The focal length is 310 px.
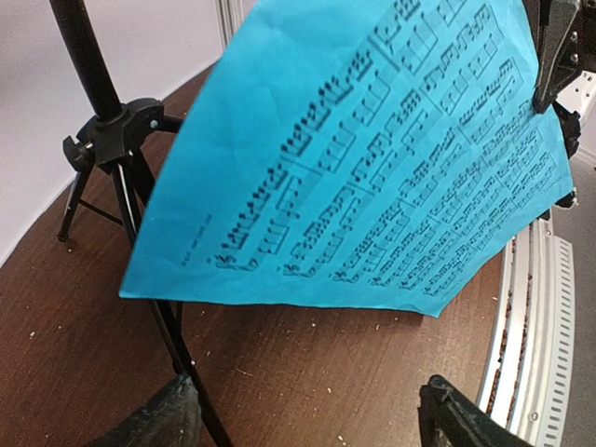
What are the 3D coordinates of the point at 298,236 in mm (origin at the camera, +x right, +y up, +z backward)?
(-3, -1, -140)

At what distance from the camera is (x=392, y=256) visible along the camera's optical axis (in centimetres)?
19.2

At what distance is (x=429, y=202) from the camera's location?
6.78 inches

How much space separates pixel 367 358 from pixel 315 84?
28.1 centimetres

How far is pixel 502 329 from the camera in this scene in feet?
1.025

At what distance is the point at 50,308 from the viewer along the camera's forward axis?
32.6 cm

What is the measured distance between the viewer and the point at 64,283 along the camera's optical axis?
349 mm

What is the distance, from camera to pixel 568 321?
306 mm

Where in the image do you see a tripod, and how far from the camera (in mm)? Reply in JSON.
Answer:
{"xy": [112, 130], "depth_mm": 166}

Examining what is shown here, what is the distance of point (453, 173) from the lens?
0.163m

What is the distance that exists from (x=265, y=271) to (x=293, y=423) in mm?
207

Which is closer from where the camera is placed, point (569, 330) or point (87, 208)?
point (569, 330)

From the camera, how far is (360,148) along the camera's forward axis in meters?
0.124

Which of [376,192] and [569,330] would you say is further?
[569,330]

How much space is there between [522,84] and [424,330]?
266 millimetres

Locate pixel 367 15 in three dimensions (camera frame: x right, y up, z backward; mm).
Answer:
(21, 73, -87)

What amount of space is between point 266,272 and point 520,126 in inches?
6.97

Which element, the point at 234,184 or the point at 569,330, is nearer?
the point at 234,184
